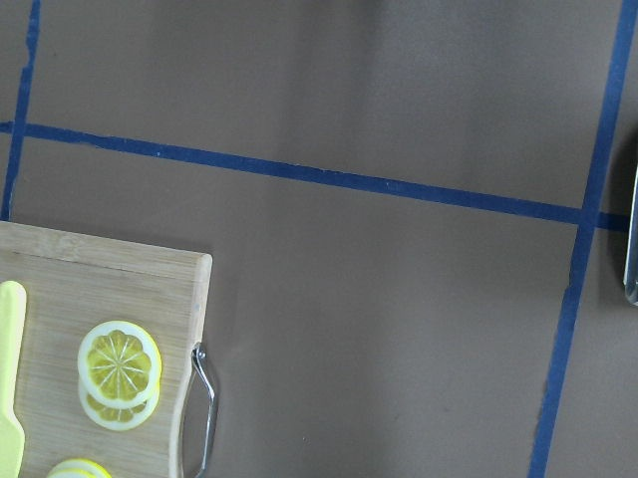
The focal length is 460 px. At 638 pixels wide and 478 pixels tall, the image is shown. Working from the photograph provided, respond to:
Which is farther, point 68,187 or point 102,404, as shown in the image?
point 68,187

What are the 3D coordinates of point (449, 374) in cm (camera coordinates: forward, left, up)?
(30.2, -8.4, -9.0)

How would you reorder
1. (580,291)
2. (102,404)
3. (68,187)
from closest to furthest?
(580,291)
(102,404)
(68,187)

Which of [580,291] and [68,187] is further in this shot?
[68,187]

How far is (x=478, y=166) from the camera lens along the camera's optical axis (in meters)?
0.295

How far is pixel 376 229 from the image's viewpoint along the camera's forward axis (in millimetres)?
306

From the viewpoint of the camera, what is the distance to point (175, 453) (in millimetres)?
315

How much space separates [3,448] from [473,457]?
1.065 ft

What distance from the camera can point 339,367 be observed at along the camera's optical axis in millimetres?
312

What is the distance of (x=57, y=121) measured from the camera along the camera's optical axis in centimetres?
33.7

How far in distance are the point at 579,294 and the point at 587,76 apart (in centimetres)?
13.6

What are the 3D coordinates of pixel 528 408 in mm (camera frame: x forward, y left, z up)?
(295, -134, -110)

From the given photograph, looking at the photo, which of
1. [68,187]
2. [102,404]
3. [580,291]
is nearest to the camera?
[580,291]

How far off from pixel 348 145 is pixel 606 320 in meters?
0.197

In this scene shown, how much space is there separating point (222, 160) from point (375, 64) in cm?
12.1

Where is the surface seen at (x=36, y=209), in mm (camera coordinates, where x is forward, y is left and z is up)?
(341, 210, 21)

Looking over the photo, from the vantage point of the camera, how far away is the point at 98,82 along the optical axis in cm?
33.2

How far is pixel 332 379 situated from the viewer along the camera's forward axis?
31.3cm

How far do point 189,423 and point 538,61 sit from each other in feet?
1.100

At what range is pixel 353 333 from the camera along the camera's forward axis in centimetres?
31.0

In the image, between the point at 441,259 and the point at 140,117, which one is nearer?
the point at 441,259

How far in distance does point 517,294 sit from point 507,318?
0.055ft

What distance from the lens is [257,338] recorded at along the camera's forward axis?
31.9 cm
